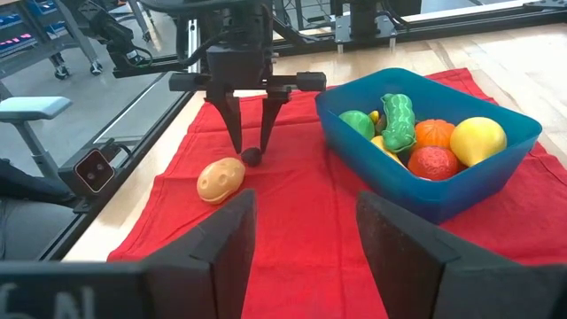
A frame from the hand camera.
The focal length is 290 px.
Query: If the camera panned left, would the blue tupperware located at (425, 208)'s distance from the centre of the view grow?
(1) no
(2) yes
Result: (2) yes
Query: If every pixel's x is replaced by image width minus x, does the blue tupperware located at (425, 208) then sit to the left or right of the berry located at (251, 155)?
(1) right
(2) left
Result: (2) left
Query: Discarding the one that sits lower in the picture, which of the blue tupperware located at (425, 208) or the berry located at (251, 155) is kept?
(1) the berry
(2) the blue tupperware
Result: (1) the berry
